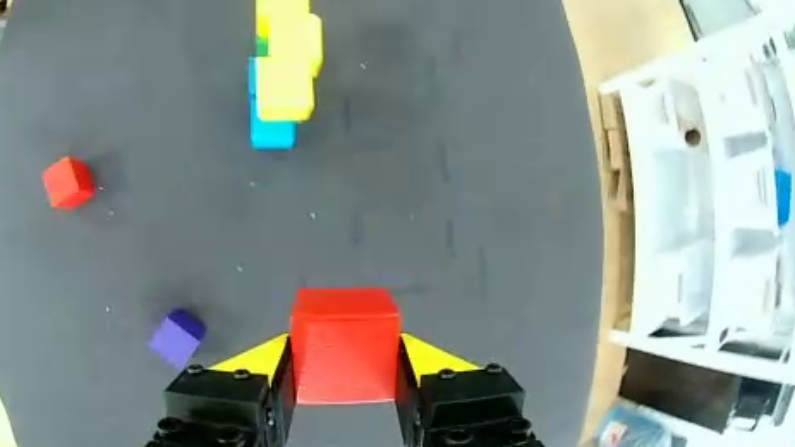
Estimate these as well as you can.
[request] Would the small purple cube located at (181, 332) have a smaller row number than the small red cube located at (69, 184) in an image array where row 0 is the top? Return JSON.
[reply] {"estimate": "no"}
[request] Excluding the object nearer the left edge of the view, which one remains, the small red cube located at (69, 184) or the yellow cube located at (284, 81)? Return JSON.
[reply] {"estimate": "the yellow cube"}
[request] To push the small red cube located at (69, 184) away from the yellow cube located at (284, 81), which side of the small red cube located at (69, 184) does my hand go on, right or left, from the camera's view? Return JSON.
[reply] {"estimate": "right"}
